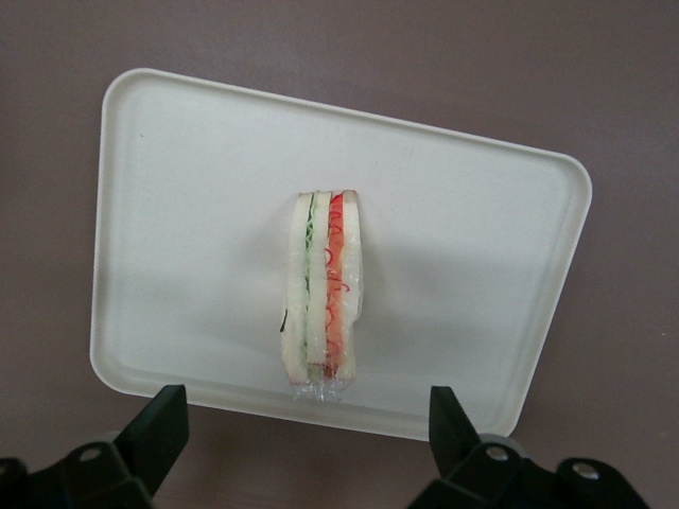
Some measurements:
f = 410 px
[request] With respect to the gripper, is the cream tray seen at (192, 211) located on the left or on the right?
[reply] For the cream tray seen at (192, 211), it's left.
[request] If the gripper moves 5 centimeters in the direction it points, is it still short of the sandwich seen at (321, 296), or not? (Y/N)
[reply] Y
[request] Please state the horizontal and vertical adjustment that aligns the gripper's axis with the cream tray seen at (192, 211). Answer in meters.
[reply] Shift 0.107 meters to the left and 0.063 meters up.
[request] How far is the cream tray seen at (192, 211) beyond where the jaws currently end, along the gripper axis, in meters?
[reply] Roughly 0.178 meters ahead of the tips.
